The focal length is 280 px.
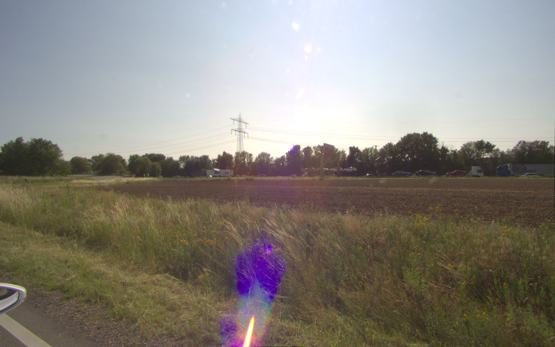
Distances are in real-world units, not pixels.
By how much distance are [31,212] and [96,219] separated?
3.46 metres

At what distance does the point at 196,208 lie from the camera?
870cm

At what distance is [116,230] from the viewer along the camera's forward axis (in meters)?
7.23

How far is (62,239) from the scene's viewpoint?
7782 mm

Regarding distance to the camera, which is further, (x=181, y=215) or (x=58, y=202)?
(x=58, y=202)

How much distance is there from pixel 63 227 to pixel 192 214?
15.1 feet

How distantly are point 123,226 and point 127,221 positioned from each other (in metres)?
0.61

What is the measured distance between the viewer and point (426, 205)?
11.0 metres

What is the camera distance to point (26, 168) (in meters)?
73.0

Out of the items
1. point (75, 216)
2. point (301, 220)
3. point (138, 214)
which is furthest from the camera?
point (75, 216)

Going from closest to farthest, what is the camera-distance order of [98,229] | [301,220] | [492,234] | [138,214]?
[492,234], [301,220], [98,229], [138,214]

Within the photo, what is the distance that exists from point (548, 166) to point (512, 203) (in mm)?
88268

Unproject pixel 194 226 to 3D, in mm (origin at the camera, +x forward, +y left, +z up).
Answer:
(7152, 2107, -1166)

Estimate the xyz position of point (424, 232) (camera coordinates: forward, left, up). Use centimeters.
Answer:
(549, -284, -99)

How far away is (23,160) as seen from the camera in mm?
72072

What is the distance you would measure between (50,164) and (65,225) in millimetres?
87078

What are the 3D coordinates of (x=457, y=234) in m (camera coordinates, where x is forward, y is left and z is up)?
(4.50, -2.85, -0.85)

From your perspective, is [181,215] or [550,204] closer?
[181,215]

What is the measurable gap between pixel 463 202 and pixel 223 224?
10556 mm

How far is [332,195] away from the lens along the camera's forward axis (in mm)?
15980

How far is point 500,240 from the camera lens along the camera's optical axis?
15.3 ft

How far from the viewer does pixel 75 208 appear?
34.0 feet

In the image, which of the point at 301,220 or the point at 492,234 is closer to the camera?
the point at 492,234
